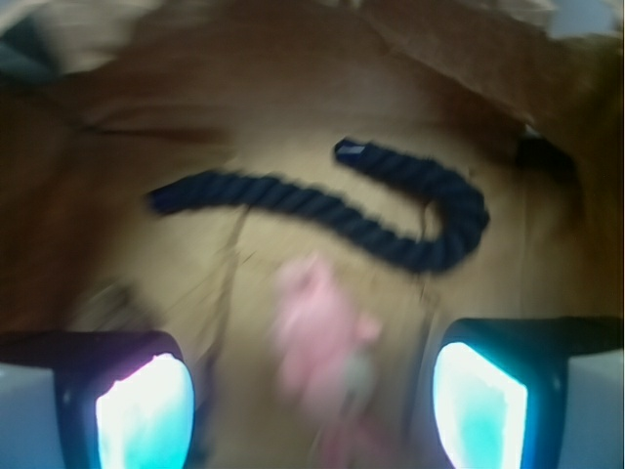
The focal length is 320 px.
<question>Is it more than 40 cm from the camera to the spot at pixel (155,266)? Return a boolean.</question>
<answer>False</answer>
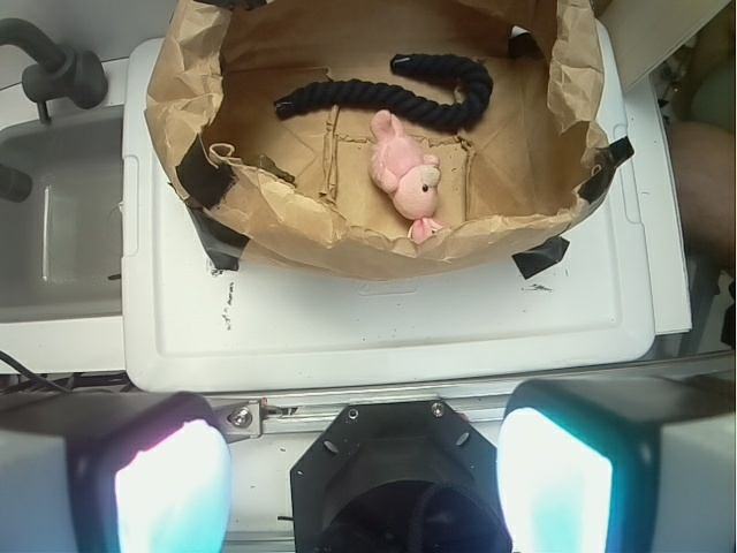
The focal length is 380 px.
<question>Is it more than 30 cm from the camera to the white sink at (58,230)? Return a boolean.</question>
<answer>True</answer>
